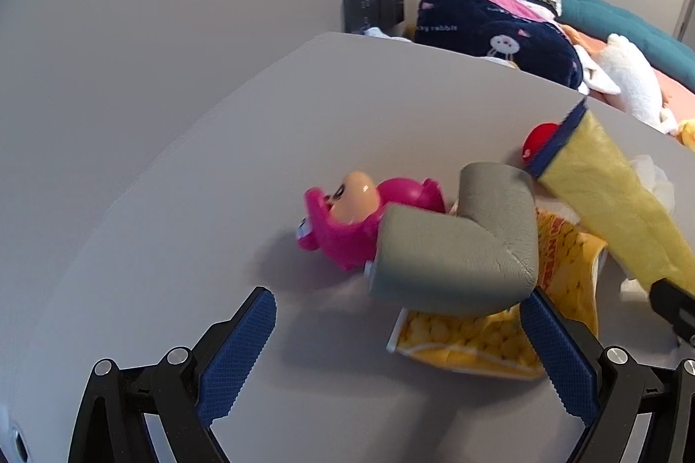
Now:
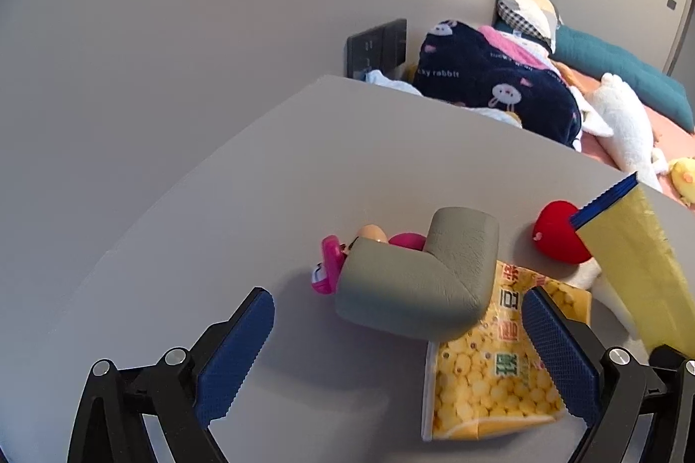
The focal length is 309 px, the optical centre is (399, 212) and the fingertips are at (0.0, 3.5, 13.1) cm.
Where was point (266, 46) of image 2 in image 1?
[265, 6]
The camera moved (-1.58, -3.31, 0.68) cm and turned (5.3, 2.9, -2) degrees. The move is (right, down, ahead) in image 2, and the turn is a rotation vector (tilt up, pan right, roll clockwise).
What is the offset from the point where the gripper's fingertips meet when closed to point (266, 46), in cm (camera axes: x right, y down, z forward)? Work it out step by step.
Same point in image 1: (265, 6)
Lens distortion: too large to triangulate
Estimated depth ≈ 24.4 cm
Right of the camera ≈ -12.7 cm
Down from the camera ≈ -15.9 cm
Offset = (right, down, depth) - fingertips = (-12.7, -15.9, 24.4) - (0.0, 3.5, 13.1) = (-12.7, -19.4, 11.3) cm
Would the fingertips close on that exact spot? no
